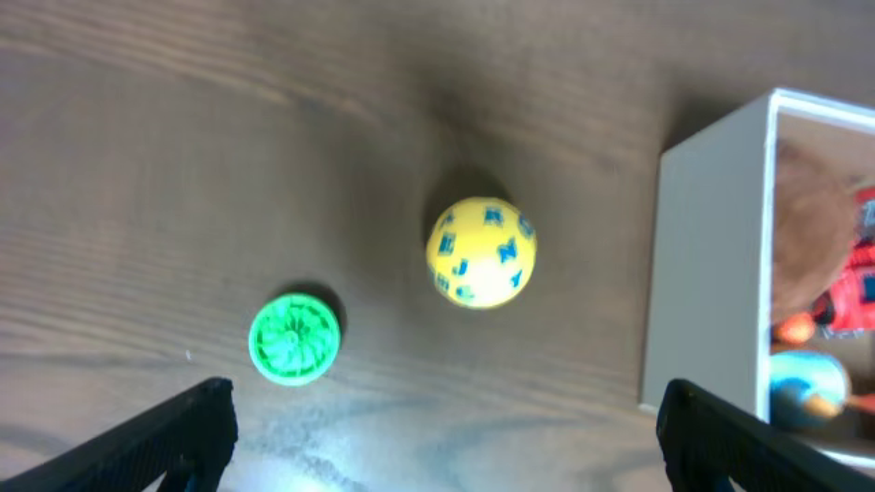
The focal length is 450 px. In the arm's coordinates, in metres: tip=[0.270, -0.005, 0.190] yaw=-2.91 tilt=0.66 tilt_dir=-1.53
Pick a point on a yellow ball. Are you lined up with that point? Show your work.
Yellow ball: pixel (481, 246)
Spot straight below the gripper: (393, 355)
Offset right in the image: about 0.043 m
Offset up in the image: about 0.061 m
Image right, in the arm's axes = (cos(yaw), sin(yaw)) = (cos(-2.91), sin(-2.91)) = (-0.973, -0.230)
Image up, in the arm's axes = (-sin(yaw), cos(yaw)) = (0.230, -0.973)
Move = offset right * image right + offset up * image up = 0.043 * (-0.973, -0.230) + 0.061 * (0.230, -0.973) = (-0.028, -0.069) m
Goal = tip + move = (0.270, -0.005) + (-0.028, -0.069) = (0.242, -0.074) m
Distance to move = sqrt((-0.028)^2 + (-0.069)^2) = 0.074 m
Lined up (within 0.02 m)? 0.074 >= 0.02, so no
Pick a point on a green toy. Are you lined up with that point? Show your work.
Green toy: pixel (295, 327)
Spot straight below the gripper: (393, 355)
Offset right in the image: about -0.059 m
Offset up in the image: about 0.017 m
Image right, in the arm's axes = (cos(yaw), sin(yaw)) = (cos(-2.91), sin(-2.91)) = (-0.973, -0.230)
Image up, in the arm's axes = (-sin(yaw), cos(yaw)) = (0.230, -0.973)
Move = offset right * image right + offset up * image up = -0.059 * (-0.973, -0.230) + 0.017 * (0.230, -0.973) = (0.061, -0.003) m
Goal = tip + move = (0.270, -0.005) + (0.061, -0.003) = (0.331, -0.008) m
Distance to move = sqrt(0.061^2 + (-0.003)^2) = 0.061 m
Lined up (within 0.02 m)? 0.061 >= 0.02, so no
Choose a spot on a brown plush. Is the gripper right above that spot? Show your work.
Brown plush: pixel (815, 209)
Spot straight below the gripper: (393, 355)
Offset right in the image: about 0.229 m
Offset up in the image: about 0.084 m
Image right, in the arm's axes = (cos(yaw), sin(yaw)) = (cos(-2.91), sin(-2.91)) = (-0.973, -0.230)
Image up, in the arm's axes = (-sin(yaw), cos(yaw)) = (0.230, -0.973)
Move = offset right * image right + offset up * image up = 0.229 * (-0.973, -0.230) + 0.084 * (0.230, -0.973) = (-0.203, -0.134) m
Goal = tip + move = (0.270, -0.005) + (-0.203, -0.134) = (0.067, -0.139) m
Distance to move = sqrt((-0.203)^2 + (-0.134)^2) = 0.243 m
Lined up (within 0.02 m)? 0.243 >= 0.02, so no
